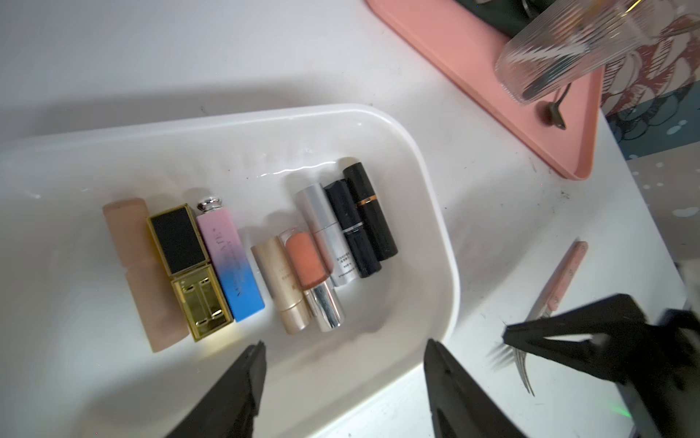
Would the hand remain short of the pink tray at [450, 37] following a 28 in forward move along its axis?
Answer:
Nope.
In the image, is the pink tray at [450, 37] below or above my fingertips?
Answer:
Above.
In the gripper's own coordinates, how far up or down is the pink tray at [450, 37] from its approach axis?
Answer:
5.2 in up.
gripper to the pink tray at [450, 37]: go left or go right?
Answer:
Right.
